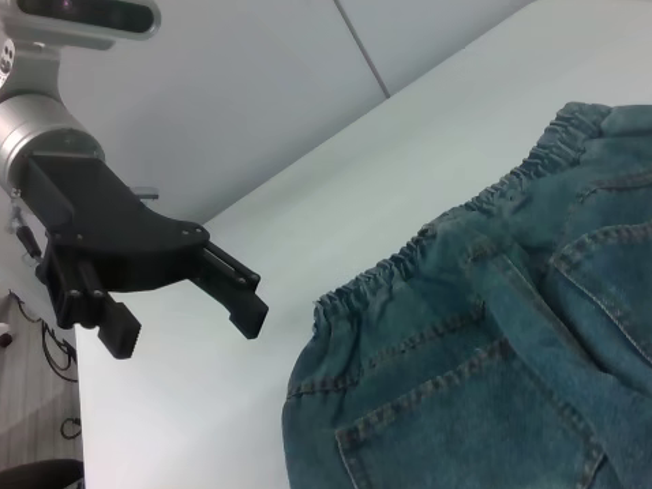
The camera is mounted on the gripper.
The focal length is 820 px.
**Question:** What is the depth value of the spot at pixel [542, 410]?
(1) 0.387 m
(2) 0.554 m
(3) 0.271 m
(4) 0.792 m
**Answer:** 1

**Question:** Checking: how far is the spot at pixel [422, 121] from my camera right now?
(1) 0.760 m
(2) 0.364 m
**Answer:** 1

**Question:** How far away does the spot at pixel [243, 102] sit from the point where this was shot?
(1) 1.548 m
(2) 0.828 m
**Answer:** 2

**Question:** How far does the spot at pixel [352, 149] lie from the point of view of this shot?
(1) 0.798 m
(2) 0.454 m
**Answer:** 1

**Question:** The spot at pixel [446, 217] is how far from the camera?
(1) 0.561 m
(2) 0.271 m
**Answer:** 1

